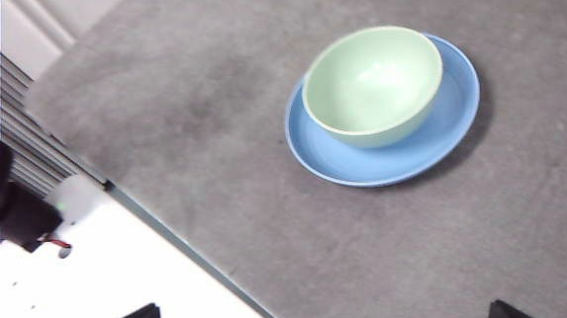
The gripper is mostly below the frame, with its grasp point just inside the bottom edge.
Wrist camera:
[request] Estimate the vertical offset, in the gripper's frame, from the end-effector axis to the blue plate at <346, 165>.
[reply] You'd move 5.1 cm down.
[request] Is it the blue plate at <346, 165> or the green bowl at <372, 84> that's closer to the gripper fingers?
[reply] Should be the blue plate.
